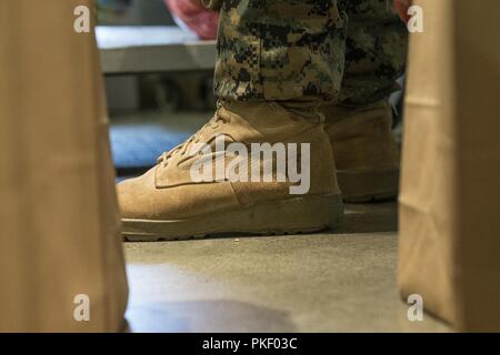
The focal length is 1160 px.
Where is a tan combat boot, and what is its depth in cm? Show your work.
Location: (232, 194)
Endpoints: (121, 208), (332, 156)
Span in pixels = sqrt((332 - 121)^2 + (208 - 156)^2) = 217 px
Physical span ≈ 28.5 cm
Distance = focal length * physical span / span in pixels = 1160 * 28.5 / 217 = 152.4 cm
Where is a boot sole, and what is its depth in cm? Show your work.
Location: (245, 221)
Endpoints: (122, 232), (342, 210)
Span in pixels = sqrt((342 - 122)^2 + (232 - 210)^2) = 221 px
Physical span ≈ 29.0 cm
Distance = focal length * physical span / span in pixels = 1160 * 29.0 / 221 = 152.2 cm
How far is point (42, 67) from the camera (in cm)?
110.8
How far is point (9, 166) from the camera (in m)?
1.111
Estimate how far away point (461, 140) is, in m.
1.136
